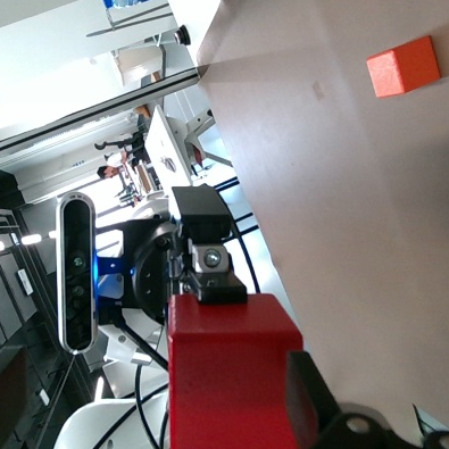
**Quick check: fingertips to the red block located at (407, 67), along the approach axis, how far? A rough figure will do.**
33 centimeters.

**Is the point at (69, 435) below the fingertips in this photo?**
Yes.

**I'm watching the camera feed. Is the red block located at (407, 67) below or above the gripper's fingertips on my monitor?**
Above.

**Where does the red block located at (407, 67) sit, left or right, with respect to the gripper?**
Right.

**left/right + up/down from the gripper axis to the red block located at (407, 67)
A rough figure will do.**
25 centimeters to the right / 17 centimeters up.

